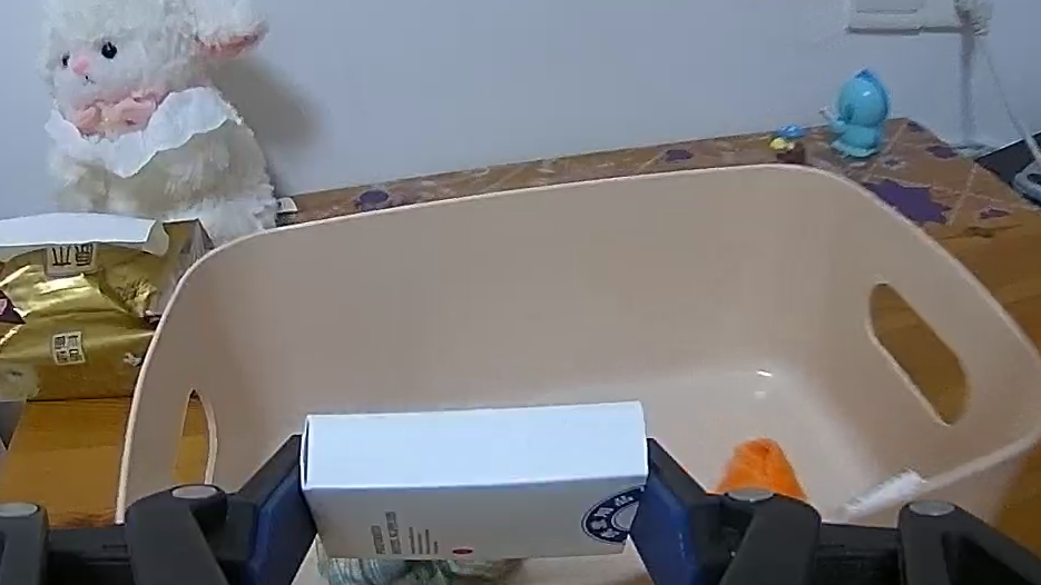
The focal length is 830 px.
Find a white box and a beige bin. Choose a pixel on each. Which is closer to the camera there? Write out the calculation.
White box: pixel (474, 494), depth ≈ 12.5 cm
Beige bin: pixel (586, 299), depth ≈ 37.5 cm
Comparison: 12.5 < 37.5
Closer: white box
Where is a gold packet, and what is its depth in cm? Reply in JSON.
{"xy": [72, 310], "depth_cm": 41.9}
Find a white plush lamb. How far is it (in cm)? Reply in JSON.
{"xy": [150, 99], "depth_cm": 47.4}
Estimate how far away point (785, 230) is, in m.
0.36
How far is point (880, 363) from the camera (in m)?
0.32
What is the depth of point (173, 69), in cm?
47.6
